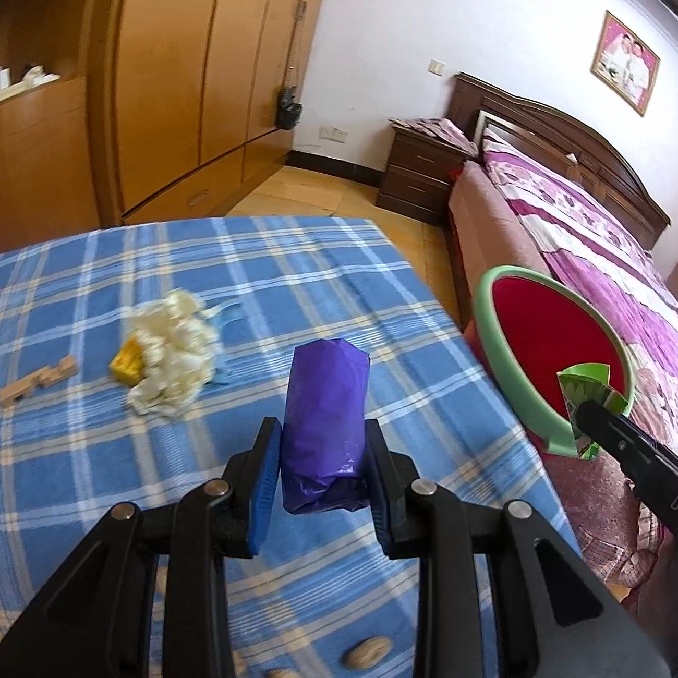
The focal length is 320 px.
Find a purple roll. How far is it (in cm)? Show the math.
Location: (324, 434)
Edges: (283, 425), (364, 426)
Span in pixels = √((364 − 283)² + (426 − 425)²) = 81 px
Real span ≈ 2.8 cm
Distance = focal length × real span ÷ span in pixels = 320 × 2.8 ÷ 81 = 11.1 cm
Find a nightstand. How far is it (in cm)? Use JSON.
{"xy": [416, 184], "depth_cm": 160.9}
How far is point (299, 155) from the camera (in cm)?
191.8
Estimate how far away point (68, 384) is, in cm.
17.6
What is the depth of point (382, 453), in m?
0.09
